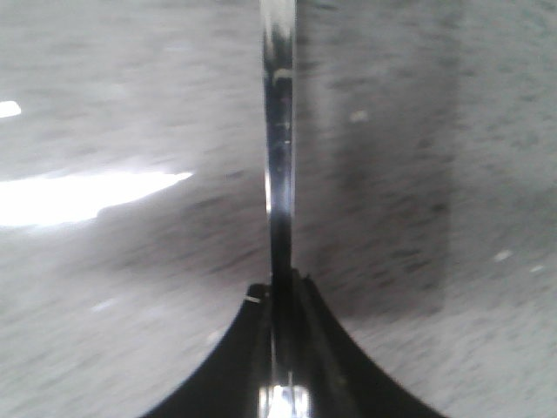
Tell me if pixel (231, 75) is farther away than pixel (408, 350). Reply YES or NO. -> NO.
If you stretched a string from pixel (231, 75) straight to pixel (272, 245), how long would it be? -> 4.9 cm.
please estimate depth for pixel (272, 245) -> 11.6 cm.
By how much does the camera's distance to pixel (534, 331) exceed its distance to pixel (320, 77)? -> 2.8 cm.
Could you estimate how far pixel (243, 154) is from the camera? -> 12.7 cm.
